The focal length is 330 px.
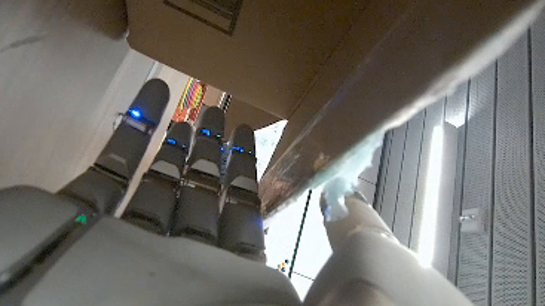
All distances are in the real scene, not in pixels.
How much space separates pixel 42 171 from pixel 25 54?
3.08 inches

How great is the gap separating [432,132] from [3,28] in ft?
8.794

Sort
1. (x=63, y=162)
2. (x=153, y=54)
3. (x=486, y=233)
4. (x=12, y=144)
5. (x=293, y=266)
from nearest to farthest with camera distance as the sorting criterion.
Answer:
(x=12, y=144) < (x=63, y=162) < (x=153, y=54) < (x=486, y=233) < (x=293, y=266)

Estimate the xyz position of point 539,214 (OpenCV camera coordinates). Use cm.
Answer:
(119.9, 25.8, 153.3)

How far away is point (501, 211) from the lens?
1722mm

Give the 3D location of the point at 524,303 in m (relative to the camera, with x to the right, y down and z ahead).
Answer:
(1.075, 0.597, 1.444)

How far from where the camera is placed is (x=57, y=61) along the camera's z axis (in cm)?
16.2

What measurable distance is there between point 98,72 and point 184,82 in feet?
1.314

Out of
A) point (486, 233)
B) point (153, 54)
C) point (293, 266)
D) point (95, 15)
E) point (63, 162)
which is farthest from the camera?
point (293, 266)

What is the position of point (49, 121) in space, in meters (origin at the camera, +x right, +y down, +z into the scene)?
(-0.123, -0.016, 0.176)

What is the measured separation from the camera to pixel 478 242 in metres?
1.774

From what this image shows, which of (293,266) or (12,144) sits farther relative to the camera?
(293,266)

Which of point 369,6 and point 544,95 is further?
point 544,95

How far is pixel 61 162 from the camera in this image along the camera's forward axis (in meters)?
0.210

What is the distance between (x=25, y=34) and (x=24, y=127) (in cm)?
4.4

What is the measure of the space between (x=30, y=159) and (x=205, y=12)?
4.87 inches

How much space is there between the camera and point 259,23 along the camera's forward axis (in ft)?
0.630

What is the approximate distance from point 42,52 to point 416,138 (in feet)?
9.017

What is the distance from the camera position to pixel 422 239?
196.3 cm

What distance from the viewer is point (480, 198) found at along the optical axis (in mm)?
1875

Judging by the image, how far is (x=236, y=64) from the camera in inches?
9.00

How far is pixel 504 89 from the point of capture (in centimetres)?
201.0
